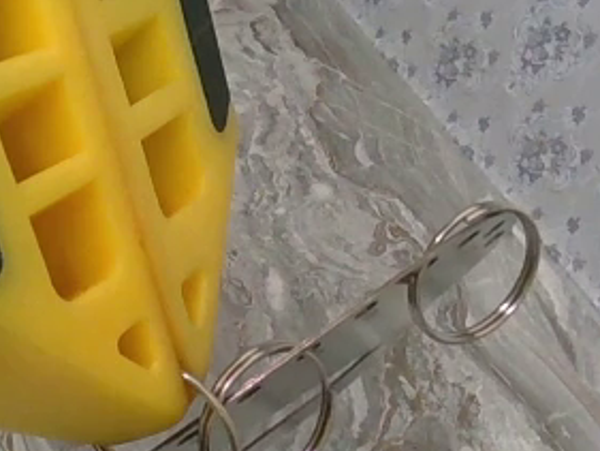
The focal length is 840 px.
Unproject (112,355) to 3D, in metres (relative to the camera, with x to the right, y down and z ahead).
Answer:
(-0.020, 0.014, 0.086)

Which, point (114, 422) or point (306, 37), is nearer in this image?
point (114, 422)

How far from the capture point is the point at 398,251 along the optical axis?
0.59 m

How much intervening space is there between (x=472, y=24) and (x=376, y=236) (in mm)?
247

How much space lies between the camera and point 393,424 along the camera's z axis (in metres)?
0.48

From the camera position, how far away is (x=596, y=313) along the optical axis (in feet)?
2.14

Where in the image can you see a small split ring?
(223,443)

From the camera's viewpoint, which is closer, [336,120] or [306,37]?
[336,120]

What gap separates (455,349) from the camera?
54.7cm

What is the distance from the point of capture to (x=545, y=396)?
0.55 m

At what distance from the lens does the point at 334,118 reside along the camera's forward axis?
0.67 metres

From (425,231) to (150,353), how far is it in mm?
537

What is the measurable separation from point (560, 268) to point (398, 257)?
0.17m

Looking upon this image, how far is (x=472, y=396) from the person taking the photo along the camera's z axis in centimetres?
52.4

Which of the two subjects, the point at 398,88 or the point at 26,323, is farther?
the point at 398,88

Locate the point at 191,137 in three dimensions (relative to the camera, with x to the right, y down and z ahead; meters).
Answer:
(-0.014, -0.011, 0.103)

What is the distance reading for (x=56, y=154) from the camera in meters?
0.09

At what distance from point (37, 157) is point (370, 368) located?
1.411 feet
